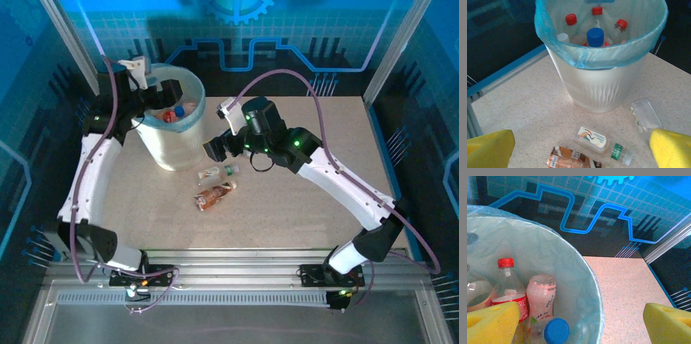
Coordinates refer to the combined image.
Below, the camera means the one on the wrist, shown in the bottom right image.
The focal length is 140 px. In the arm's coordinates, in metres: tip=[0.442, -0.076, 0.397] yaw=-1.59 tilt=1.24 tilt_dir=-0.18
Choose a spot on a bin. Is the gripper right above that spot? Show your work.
Bin: pixel (586, 281)
Spot straight below the gripper: (546, 338)
Offset right in the picture ~ 0.054 m
Offset up in the picture ~ 0.095 m
Picture right, in the arm's axes = (cos(yaw), sin(yaw)) = (cos(-1.59), sin(-1.59)) = (-0.019, -1.000)
Picture up, in the arm's axes = (-sin(yaw), cos(yaw)) = (1.000, -0.019)
Move = offset right * picture right + offset up * picture up = 0.054 * (-0.019, -1.000) + 0.095 * (1.000, -0.019) = (0.094, -0.056) m
Target = tip + move = (0.442, -0.076) + (0.094, -0.056) = (0.536, -0.132) m
Length of the move = sqrt(0.094**2 + (-0.056)**2) = 0.109 m
Lined up (within 0.02 m)? 0.109 >= 0.02, so no
